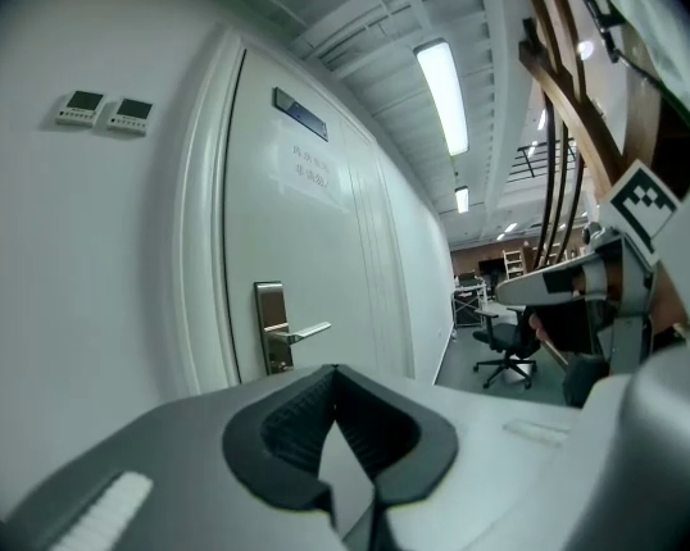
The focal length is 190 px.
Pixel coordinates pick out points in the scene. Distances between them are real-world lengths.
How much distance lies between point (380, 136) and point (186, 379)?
189.1 centimetres

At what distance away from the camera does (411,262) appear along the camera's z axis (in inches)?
54.53

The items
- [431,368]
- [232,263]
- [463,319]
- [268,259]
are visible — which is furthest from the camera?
[463,319]

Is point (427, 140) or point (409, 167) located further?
point (409, 167)

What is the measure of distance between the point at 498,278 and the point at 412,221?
4.115 meters

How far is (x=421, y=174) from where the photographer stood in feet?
8.234

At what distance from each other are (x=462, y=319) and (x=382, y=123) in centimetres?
333.4

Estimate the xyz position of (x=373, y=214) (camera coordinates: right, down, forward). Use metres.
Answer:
(0.146, -0.306, 0.940)

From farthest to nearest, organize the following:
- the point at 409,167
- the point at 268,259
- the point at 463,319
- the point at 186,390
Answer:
the point at 463,319 → the point at 409,167 → the point at 268,259 → the point at 186,390

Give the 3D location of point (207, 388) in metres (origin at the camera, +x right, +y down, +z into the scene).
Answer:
(-0.227, 0.190, 0.250)

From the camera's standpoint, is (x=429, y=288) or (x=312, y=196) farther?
(x=429, y=288)

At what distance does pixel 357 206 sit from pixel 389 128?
1423 mm

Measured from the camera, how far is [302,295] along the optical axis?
487 mm

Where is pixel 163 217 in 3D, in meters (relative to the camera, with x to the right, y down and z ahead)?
(-0.302, -0.099, 0.241)

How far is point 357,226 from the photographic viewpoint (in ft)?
2.564

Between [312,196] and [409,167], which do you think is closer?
[312,196]

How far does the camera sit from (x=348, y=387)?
89 mm

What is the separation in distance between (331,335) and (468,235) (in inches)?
186.70

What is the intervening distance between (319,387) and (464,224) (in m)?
4.776

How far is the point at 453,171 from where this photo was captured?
243.5 centimetres

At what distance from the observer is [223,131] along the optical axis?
1.127 feet

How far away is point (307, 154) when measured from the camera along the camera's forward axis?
58.5 cm

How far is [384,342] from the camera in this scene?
830 mm
